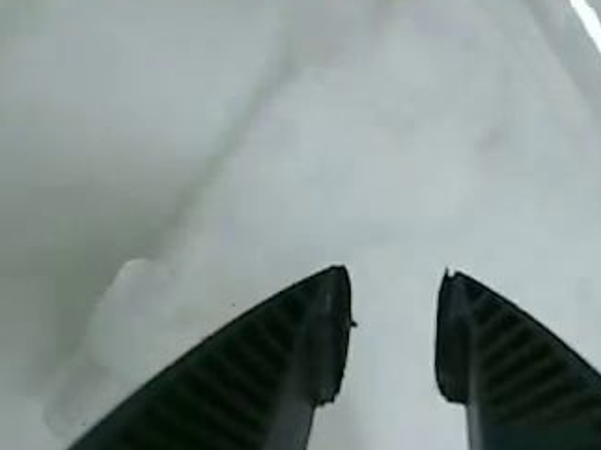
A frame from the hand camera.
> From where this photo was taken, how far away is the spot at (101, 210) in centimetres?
20.1 cm, roughly.
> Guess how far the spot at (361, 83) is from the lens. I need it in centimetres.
That's 18.3 cm.
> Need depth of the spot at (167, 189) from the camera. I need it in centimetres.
The spot at (167, 189) sits about 19.7 cm away.
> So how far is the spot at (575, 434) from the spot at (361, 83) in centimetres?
roughly 10.6 cm
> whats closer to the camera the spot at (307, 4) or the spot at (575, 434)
The spot at (575, 434), it seems.
